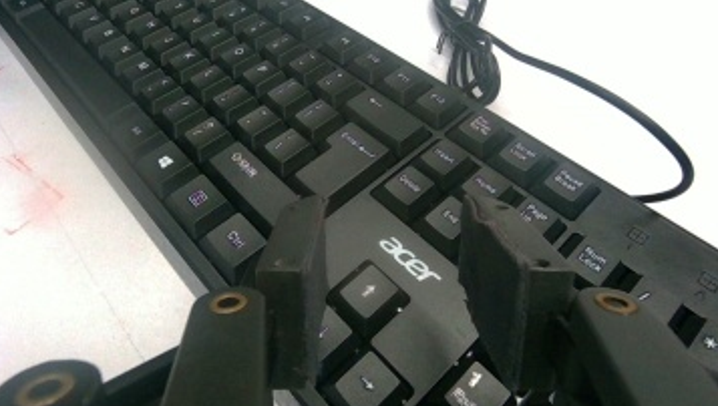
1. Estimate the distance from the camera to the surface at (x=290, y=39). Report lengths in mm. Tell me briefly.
The surface at (x=290, y=39) sits about 207 millimetres away.
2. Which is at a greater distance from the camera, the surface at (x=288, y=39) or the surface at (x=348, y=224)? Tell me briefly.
the surface at (x=288, y=39)
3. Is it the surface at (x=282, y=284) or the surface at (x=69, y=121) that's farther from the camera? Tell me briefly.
I think the surface at (x=69, y=121).
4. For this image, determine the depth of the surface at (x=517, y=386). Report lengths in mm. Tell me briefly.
76 millimetres, roughly.
